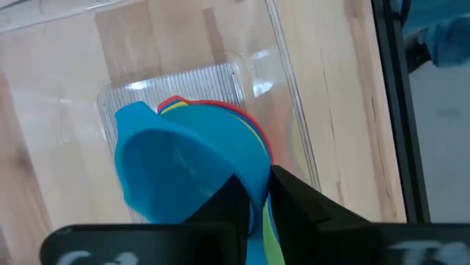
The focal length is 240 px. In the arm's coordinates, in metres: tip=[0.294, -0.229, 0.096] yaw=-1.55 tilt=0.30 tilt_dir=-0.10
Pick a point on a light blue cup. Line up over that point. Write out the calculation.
Light blue cup: pixel (186, 169)
Going straight down, the gripper lands at: (259, 176)
Error right in the picture ≈ -0.036 m
Error up in the picture ≈ 0.001 m
Picture right, in the arm's axes = (cos(yaw), sin(yaw)) = (cos(-1.55), sin(-1.55)) = (0.021, -1.000)
Picture up, in the arm's axes = (-sin(yaw), cos(yaw)) = (1.000, 0.021)
Move = error right × picture right + error up × picture up = -0.036 × (0.021, -1.000) + 0.001 × (1.000, 0.021) = (0.000, 0.036) m
Goal = tip + move = (0.294, -0.229) + (0.000, 0.036) = (0.294, -0.193) m
Distance to move = √(0.000² + 0.036²) = 0.036 m
Lined up to begin with (within 0.02 m)? 0.036 ≥ 0.02, so no
